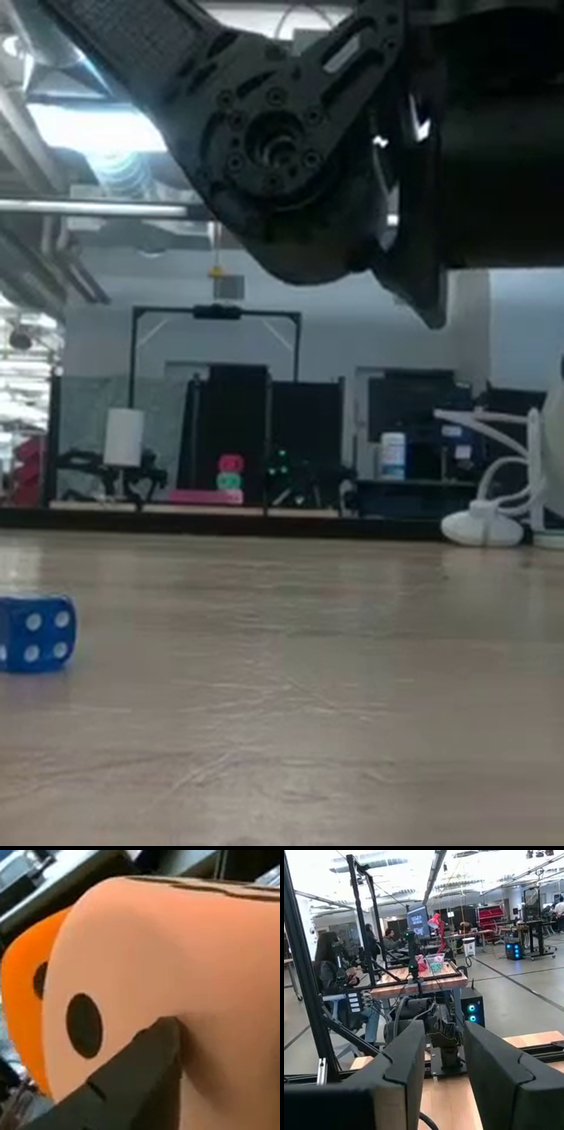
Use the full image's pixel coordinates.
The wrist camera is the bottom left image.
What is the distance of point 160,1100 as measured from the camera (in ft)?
0.264

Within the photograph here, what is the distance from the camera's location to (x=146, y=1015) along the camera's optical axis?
0.117 metres

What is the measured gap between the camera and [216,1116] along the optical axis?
11.0 cm

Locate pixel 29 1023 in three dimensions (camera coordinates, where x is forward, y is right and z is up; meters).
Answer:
(0.222, -0.045, -0.013)

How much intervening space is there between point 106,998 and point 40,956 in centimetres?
10.2

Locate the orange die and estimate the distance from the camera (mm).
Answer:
[23,969], 226 mm

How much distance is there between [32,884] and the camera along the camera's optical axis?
2.771ft

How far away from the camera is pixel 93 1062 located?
0.133 meters

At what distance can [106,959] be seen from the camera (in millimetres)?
125

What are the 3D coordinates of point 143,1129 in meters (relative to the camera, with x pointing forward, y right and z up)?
(0.070, 0.001, -0.018)

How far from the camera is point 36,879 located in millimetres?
855

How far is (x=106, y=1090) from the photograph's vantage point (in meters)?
0.075
